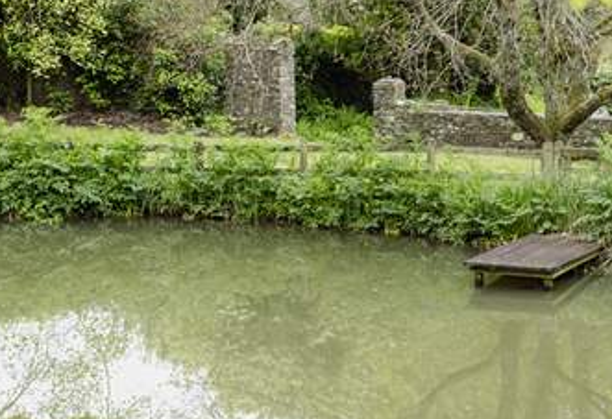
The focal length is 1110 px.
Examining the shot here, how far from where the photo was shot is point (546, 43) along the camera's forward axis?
1261 centimetres

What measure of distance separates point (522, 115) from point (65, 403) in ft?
23.9

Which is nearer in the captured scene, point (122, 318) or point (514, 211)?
point (122, 318)

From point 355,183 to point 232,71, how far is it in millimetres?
6437

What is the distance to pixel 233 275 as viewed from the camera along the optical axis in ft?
40.3

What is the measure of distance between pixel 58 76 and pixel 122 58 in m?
1.40

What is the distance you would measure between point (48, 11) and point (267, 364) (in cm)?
1210

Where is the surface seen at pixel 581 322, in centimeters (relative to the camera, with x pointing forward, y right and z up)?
(1030, 253, -103)

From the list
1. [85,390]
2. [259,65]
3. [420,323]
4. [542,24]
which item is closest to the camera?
[85,390]

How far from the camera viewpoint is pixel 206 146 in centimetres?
1466

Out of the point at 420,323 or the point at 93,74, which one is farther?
the point at 93,74

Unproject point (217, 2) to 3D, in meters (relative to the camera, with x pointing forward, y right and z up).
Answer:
(14.49, -1.16, 2.72)

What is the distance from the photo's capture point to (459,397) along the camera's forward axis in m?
8.38

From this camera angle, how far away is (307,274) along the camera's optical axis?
12.4 meters

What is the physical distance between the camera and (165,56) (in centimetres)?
1949

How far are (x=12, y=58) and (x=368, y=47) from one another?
6461 mm

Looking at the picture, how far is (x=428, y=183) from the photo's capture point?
13514mm

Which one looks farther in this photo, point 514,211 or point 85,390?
point 514,211

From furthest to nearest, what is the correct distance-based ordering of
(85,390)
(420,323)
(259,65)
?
(259,65) → (420,323) → (85,390)

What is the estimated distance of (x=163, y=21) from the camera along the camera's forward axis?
19.7 meters

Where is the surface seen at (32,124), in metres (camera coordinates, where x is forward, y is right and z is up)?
(14.86, -3.65, 1.14)

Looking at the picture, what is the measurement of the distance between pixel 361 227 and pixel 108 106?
830 cm

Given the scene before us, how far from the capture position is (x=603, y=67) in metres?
19.1
